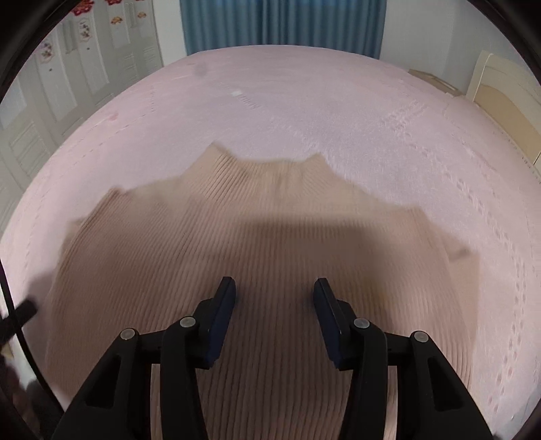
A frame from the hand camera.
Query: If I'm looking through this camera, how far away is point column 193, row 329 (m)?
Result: 0.070 m
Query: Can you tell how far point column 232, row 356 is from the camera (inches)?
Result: 4.0 in
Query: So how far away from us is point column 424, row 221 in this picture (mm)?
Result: 171 mm
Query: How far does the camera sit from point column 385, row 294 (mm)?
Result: 125 mm
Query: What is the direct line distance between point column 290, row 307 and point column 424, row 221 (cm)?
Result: 16.0 cm
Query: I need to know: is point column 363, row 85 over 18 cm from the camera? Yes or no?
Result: Yes
